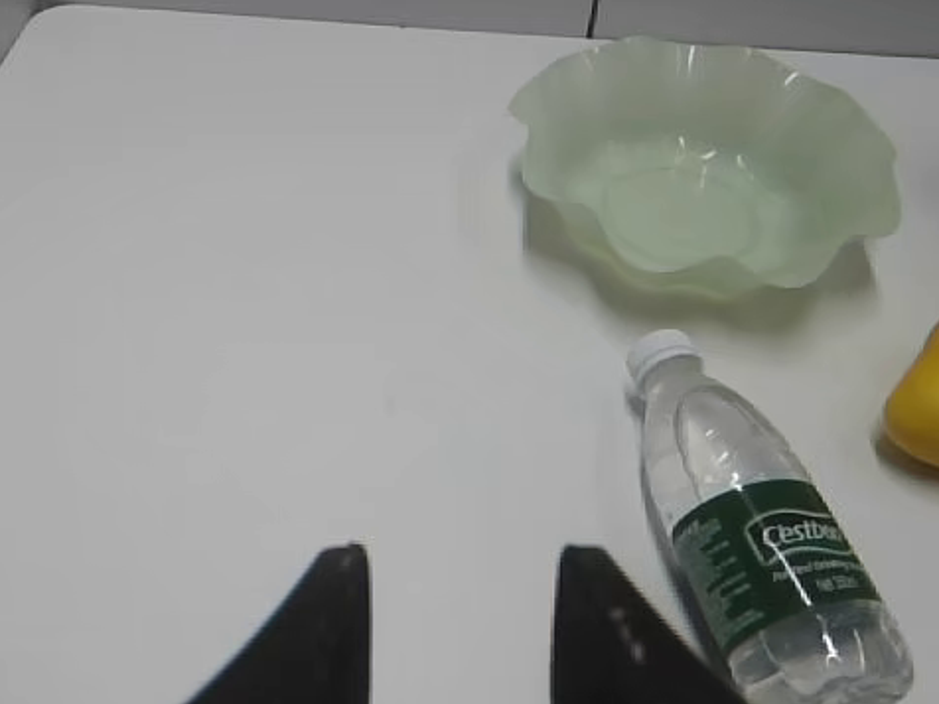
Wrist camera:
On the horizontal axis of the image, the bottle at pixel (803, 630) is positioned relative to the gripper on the right.
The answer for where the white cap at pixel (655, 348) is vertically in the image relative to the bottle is up.
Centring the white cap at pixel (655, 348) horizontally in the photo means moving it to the left.
